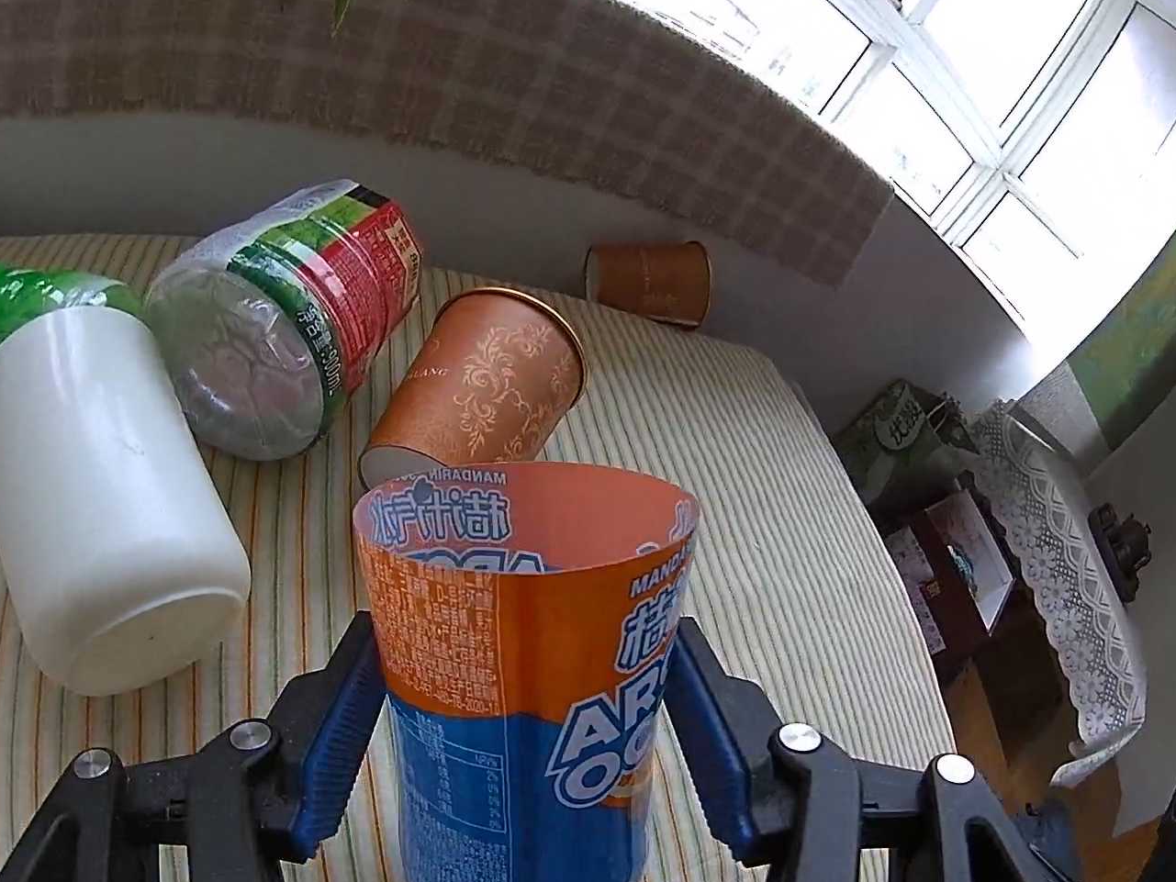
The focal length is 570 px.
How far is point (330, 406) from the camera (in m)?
0.175
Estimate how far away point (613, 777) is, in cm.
9.2
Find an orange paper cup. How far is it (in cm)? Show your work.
Pixel: (496, 373)
Edge pixels: (409, 368), (542, 443)
Apparent size = √((542 - 409)² + (443 - 368)²) = 153 px
Real size ≈ 5.7 cm
Distance from the camera = focal length × real size / apparent size = 570 × 5.7 / 153 = 21.2 cm
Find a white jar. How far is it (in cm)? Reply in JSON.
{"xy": [123, 559], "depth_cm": 10.2}
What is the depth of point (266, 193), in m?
0.292
